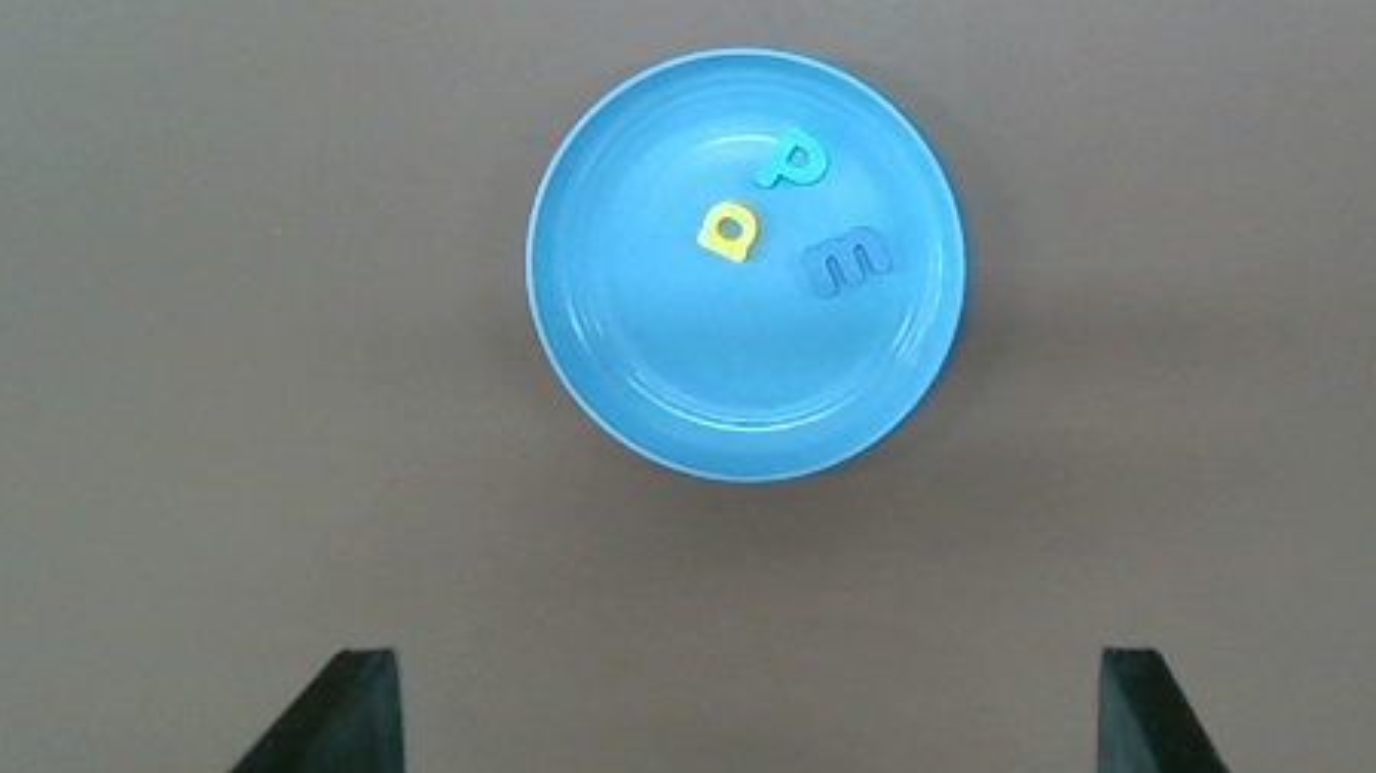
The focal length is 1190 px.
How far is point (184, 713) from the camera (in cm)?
59.3
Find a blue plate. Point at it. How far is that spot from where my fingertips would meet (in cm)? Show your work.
Where the fingertips would meet: pixel (754, 675), depth ≈ 16.4 cm
Blue plate: pixel (747, 227), depth ≈ 54.8 cm
Ahead = object depth - fingertip depth = 54.8 - 16.4 = 38.4 cm
Right of the fingertips ≈ -2.7 cm
Down from the fingertips ≈ -6.2 cm
Total distance = √(ahead² + right² + down²) = √(38.4² + (-2.7)² + (-6.2)²) = 39.0 cm
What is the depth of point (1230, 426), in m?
0.564
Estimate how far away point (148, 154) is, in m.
0.557
